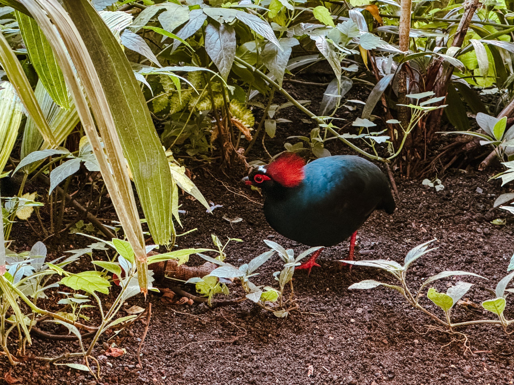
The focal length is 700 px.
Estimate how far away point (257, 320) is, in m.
1.19
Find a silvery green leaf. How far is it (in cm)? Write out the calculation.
Pixel: (449, 274)
Edges: (423, 282), (484, 277)
Apparent size = √((484 - 423)² + (282 - 277)²) = 61 px
True size ≈ 9.5 cm
Distance from the camera = focal length · true size / apparent size = 700 · 9.5 / 61 = 109.0 cm
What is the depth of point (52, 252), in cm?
126.0
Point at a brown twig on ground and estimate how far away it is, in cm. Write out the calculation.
Pixel: (81, 209)
Edges: (38, 175), (114, 237)
Apparent size = √((114 - 38)² + (237 - 175)²) = 98 px
True size ≈ 17.9 cm
Distance from the camera = focal length · true size / apparent size = 700 · 17.9 / 98 = 127.9 cm
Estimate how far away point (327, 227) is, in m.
1.32
